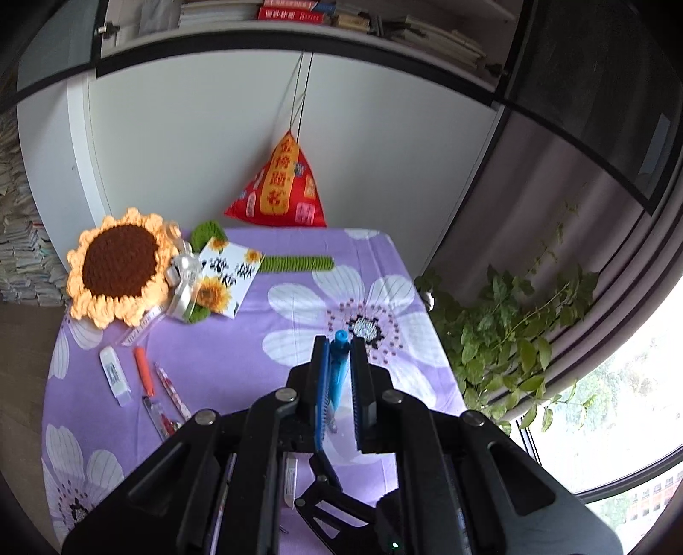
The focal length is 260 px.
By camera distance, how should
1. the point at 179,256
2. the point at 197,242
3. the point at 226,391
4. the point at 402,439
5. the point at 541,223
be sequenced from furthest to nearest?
1. the point at 541,223
2. the point at 197,242
3. the point at 179,256
4. the point at 226,391
5. the point at 402,439

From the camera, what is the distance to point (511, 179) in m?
0.61

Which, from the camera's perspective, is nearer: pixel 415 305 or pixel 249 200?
pixel 415 305

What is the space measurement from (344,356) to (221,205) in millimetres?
589

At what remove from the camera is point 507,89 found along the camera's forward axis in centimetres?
45.9

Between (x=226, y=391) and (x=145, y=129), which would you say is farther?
(x=145, y=129)

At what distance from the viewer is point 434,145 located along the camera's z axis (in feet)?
1.93

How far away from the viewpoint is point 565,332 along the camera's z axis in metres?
0.47

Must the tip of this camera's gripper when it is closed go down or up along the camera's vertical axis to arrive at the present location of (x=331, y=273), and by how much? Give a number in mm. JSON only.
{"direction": "up", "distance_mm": 43}

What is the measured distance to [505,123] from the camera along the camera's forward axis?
0.56 meters

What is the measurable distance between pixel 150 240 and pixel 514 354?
2.517ft

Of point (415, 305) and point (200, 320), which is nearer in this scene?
point (200, 320)

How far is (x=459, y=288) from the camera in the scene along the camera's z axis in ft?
2.83

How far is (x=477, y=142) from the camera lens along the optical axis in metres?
0.59

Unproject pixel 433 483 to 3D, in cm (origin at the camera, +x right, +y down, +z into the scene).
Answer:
(2.0, 4.6, 4.3)

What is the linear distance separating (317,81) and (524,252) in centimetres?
66.7

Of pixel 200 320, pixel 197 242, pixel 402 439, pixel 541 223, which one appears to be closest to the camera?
pixel 402 439

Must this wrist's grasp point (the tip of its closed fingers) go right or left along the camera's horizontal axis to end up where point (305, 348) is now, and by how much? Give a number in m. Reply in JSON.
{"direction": "left", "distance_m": 0.046}

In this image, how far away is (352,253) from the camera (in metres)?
0.44

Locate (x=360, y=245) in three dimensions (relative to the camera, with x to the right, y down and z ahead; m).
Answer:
(0.031, -0.059, 0.455)

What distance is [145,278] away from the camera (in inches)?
10.47

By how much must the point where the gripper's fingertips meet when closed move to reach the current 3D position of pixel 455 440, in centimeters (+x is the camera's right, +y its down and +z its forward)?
(3.5, 1.5, -6.6)

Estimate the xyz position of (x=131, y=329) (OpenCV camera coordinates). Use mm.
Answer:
(-260, 62, 240)

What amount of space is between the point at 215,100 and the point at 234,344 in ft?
1.52

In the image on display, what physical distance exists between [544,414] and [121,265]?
87.9 centimetres

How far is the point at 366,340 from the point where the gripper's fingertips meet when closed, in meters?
0.21

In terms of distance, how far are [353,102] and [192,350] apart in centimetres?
54.4
